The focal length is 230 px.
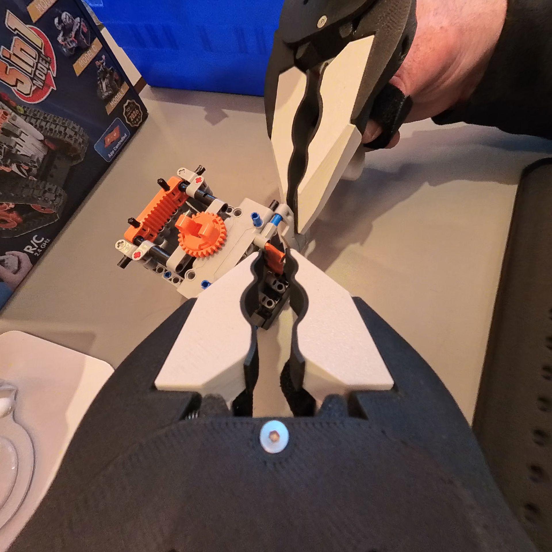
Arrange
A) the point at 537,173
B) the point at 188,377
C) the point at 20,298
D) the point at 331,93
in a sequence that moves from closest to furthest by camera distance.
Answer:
the point at 188,377 → the point at 331,93 → the point at 537,173 → the point at 20,298

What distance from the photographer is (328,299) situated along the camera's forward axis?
0.093m

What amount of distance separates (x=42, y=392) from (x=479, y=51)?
0.441 meters

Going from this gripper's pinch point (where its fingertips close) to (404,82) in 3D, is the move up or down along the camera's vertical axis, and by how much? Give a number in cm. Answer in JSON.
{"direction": "up", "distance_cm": 9.5}

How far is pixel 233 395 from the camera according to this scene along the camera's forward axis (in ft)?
0.238

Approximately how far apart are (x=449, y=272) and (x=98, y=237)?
37.7 cm

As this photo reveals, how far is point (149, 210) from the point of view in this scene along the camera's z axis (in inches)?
6.14

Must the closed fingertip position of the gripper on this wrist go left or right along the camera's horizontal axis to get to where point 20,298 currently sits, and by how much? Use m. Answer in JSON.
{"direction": "left", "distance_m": 0.291}

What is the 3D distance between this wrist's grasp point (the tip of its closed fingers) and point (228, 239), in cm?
3.2

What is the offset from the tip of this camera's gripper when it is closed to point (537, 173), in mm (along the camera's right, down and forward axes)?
(241, -79, 63)

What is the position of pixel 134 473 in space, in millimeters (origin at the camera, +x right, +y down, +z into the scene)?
(-27, 38, 44)

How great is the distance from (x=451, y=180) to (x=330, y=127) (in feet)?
0.613

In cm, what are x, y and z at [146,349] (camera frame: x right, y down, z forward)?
(-4.1, 2.3, 7.3)

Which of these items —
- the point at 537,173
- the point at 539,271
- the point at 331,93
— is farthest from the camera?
the point at 537,173

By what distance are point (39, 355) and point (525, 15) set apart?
1.537 ft

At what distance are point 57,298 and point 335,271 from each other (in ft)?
0.995

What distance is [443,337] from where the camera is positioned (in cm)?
19.5

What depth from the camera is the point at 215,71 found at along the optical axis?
296mm

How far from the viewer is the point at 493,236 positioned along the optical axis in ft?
0.704

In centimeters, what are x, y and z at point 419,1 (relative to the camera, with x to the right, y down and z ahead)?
(8.1, -15.5, 13.1)

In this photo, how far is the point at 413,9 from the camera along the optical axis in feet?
0.350

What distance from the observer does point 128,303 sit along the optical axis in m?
0.243

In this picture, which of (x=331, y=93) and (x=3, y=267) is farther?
(x=3, y=267)

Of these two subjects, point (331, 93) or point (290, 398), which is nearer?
point (331, 93)

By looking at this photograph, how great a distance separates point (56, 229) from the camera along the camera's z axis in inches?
11.09

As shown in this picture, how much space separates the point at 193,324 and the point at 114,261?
23.9 centimetres

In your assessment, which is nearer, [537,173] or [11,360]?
[537,173]
